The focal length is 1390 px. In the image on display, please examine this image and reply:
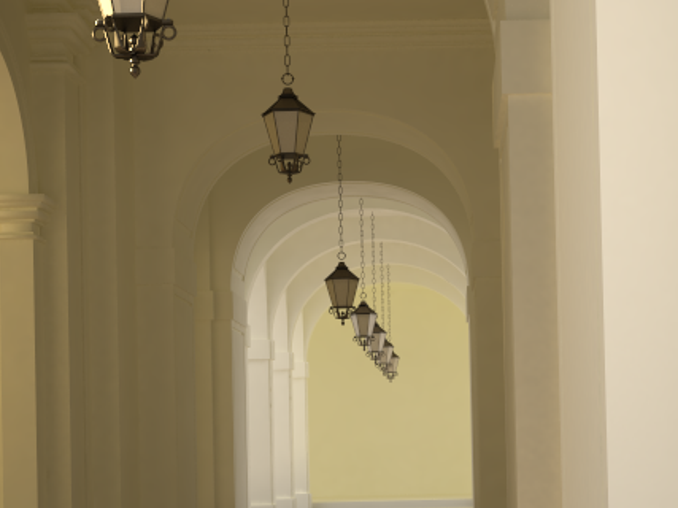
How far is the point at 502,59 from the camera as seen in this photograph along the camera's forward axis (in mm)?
8113

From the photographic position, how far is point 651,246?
345 cm

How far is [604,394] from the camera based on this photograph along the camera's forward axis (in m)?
3.44

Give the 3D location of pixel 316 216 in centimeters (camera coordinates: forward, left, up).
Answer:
(2666, 40, 68)

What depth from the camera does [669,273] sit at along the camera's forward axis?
3.44 meters

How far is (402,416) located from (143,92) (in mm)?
26946

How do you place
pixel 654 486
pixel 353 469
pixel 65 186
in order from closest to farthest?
pixel 654 486, pixel 65 186, pixel 353 469

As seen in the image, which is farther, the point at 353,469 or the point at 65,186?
the point at 353,469

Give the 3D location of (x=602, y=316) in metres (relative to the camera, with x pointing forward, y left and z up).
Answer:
(3.46, -0.66, -0.16)

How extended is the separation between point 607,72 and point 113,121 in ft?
42.6

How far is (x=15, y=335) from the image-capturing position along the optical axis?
14.7m

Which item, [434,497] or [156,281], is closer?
[156,281]

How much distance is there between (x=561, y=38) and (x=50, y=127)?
11401 millimetres

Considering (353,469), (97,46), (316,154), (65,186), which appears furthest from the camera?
(353,469)

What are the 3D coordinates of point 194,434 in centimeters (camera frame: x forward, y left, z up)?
(1780, 184, -230)

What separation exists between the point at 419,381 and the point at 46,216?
28.8 meters

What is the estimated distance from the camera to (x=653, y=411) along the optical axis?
3393mm

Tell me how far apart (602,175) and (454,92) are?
13.5 metres

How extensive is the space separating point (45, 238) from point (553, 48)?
432 inches

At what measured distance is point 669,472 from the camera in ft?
11.1

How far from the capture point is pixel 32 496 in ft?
47.3

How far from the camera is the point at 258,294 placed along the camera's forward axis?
30.2 metres

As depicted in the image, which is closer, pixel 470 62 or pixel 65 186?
pixel 65 186
